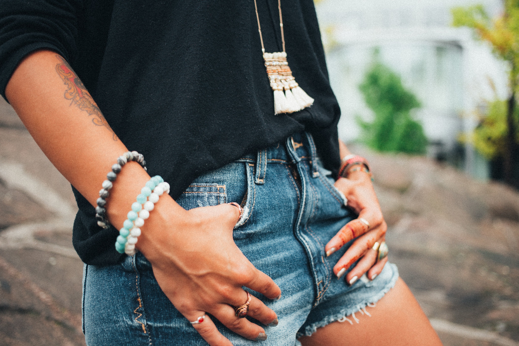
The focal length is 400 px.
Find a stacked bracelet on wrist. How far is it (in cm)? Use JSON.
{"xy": [142, 215], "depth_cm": 30.1}
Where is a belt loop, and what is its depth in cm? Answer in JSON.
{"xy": [313, 155], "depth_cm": 44.4}
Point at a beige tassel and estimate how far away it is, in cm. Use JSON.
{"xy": [285, 83], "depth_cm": 42.0}
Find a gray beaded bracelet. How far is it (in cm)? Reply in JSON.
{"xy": [110, 184], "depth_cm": 30.4}
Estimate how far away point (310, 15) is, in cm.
49.1
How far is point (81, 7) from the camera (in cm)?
34.0
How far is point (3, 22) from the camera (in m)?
0.304
